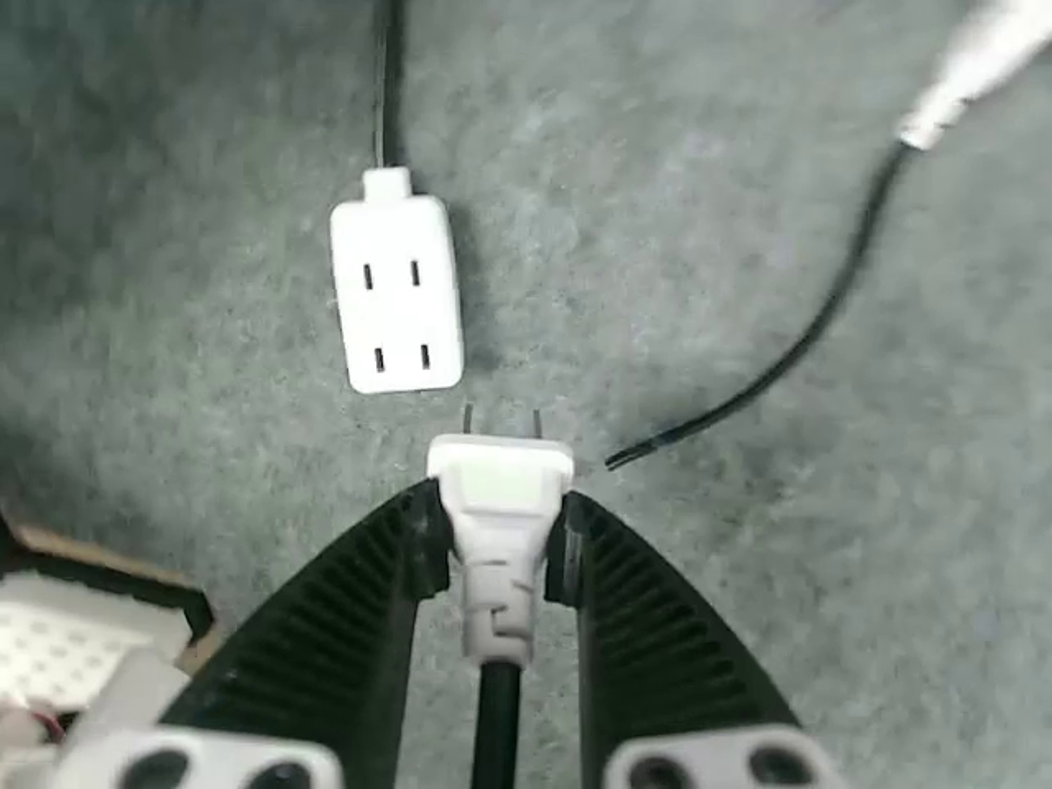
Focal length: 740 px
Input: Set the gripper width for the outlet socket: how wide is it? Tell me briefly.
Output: I'd estimate 3.0 centimeters.
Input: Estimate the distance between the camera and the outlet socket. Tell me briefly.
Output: Around 18.8 centimeters.
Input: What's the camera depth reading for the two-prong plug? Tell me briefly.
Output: About 12.6 centimeters.
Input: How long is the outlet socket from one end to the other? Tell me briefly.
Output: About 5.7 centimeters.
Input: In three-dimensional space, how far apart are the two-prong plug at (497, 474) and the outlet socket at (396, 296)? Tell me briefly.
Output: Straight line: 7.8 centimeters.
